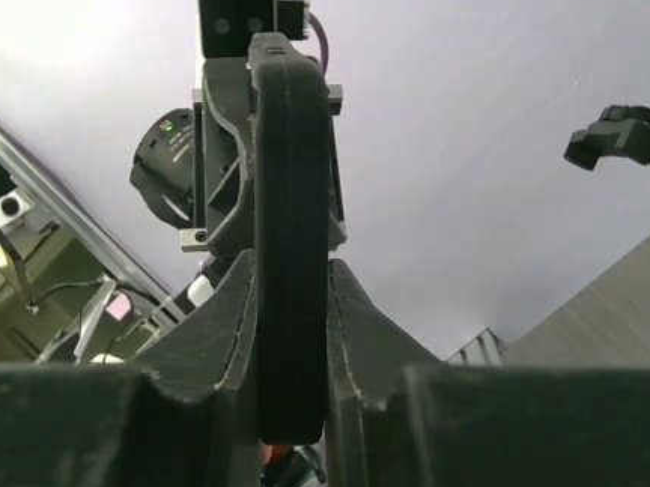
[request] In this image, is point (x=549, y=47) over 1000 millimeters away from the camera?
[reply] No.
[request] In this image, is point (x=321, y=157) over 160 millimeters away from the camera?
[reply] No.
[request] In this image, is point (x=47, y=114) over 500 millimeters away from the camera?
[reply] Yes.
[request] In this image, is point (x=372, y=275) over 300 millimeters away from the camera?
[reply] Yes.
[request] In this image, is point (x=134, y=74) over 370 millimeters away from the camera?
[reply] Yes.
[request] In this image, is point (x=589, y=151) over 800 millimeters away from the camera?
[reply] No.
